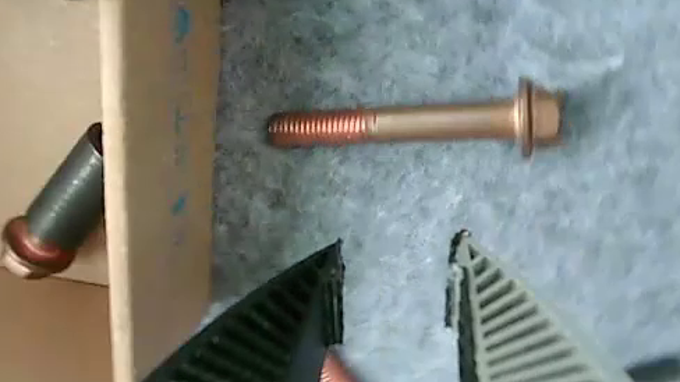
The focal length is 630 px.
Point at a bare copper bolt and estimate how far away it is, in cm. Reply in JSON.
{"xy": [526, 120], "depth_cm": 14.8}
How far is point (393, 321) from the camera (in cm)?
18.9
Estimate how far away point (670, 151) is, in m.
0.161
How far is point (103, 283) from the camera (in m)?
0.196
